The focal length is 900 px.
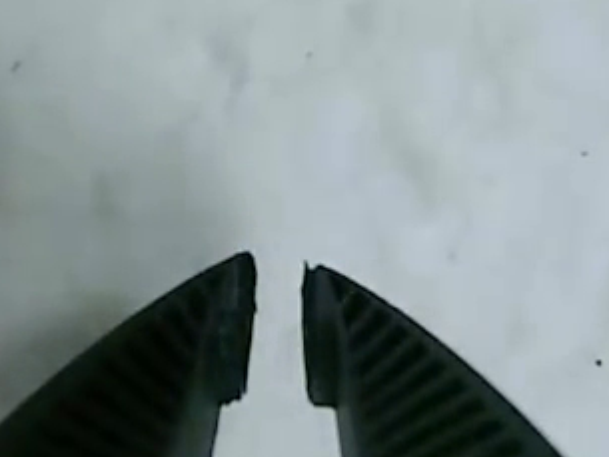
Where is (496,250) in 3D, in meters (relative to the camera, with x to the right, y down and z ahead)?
(0.035, 0.004, 0.165)

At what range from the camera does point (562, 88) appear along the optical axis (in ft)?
0.559

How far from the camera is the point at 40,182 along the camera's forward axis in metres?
0.138

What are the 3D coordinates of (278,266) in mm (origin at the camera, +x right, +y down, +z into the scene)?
(-4, 6, 151)

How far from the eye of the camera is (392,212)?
0.158 metres

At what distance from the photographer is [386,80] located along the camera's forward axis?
15.8cm

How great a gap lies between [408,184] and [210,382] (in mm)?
58

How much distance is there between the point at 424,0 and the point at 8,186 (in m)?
0.079

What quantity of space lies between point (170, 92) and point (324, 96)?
2.7 centimetres

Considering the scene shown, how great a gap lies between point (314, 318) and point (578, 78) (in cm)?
8.0

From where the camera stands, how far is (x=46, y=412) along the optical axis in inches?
4.04

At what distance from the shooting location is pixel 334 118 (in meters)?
0.155

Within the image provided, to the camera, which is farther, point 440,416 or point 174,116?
point 174,116

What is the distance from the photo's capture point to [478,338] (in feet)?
0.534

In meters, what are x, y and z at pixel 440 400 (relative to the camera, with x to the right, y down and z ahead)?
(0.016, 0.020, 0.105)

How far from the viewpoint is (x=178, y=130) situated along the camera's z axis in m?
0.145

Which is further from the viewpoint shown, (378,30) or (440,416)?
(378,30)

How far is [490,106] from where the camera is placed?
165 mm

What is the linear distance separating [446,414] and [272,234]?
5.5 centimetres

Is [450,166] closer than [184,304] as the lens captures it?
No
